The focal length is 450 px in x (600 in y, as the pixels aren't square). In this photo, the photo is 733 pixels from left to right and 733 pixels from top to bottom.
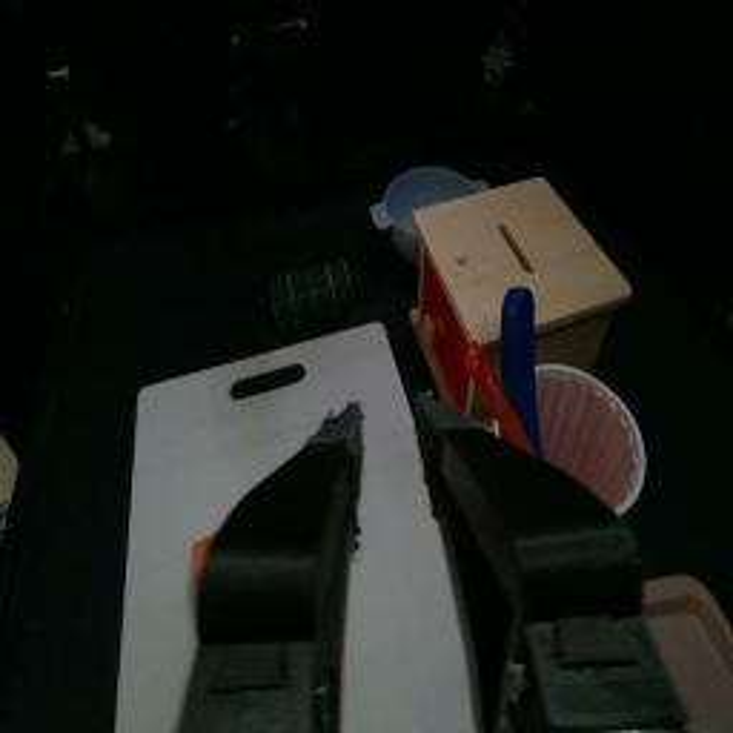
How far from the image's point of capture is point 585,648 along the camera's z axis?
0.068 metres

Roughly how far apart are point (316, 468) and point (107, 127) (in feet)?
2.395

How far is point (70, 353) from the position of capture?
565 mm

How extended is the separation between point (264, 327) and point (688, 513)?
1.485 feet

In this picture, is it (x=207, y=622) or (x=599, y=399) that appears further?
(x=599, y=399)

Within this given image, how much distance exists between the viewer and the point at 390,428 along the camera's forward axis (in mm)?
456

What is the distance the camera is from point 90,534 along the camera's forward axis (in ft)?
1.386

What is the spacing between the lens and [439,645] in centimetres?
34.2

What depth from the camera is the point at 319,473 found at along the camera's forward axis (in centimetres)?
9.7

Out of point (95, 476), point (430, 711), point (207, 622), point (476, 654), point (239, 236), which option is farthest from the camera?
point (239, 236)

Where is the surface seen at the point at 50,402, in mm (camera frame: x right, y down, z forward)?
(-368, 30, 519)

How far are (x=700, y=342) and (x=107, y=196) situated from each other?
0.812 metres

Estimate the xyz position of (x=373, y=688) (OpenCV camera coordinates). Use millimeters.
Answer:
(6, 178, 331)

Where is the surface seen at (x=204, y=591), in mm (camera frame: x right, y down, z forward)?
(-25, 26, 71)

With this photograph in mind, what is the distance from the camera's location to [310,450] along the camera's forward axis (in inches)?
4.25

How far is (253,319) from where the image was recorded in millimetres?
562

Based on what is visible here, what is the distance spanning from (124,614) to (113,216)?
490mm

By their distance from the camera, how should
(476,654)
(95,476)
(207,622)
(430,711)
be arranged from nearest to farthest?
(207,622)
(476,654)
(430,711)
(95,476)

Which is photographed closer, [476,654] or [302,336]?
[476,654]

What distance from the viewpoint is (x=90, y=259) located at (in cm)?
68.0

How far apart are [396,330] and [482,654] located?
1.422ft

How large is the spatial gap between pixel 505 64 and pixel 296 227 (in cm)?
41.6

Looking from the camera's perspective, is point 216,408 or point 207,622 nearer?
point 207,622
